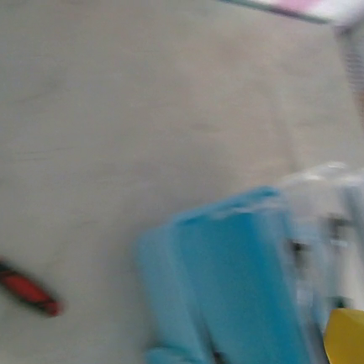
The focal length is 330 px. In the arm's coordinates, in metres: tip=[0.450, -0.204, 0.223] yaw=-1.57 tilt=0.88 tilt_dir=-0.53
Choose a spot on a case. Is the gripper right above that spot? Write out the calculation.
Case: pixel (238, 286)
Going straight down, the gripper lands at: (23, 308)
Offset right in the picture ≈ 0.227 m
Offset up in the picture ≈ 0.019 m
Picture right, in the arm's axes = (cos(yaw), sin(yaw)) = (cos(-1.57), sin(-1.57)) = (0.001, -1.000)
Picture up, in the arm's axes = (-sin(yaw), cos(yaw)) = (1.000, 0.001)
Move = offset right × picture right + offset up × picture up = 0.227 × (0.001, -1.000) + 0.019 × (1.000, 0.001) = (0.019, -0.227) m
Goal = tip + move = (0.450, -0.204) + (0.019, -0.227) = (0.469, -0.431) m
Distance to move = √(0.019² + (-0.227)²) = 0.228 m
Lined up (within 0.02 m)? 0.228 ≥ 0.02, so no
